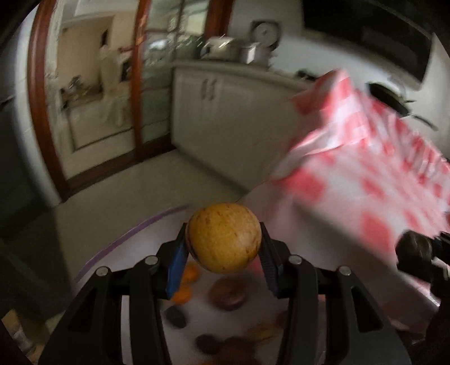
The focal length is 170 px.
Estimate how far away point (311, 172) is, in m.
0.197
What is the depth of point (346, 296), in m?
0.045
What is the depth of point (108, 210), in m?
0.870
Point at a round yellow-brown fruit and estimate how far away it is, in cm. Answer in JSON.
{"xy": [222, 233], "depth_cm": 8.7}
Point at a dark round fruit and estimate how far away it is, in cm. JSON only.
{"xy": [175, 316], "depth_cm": 20.8}
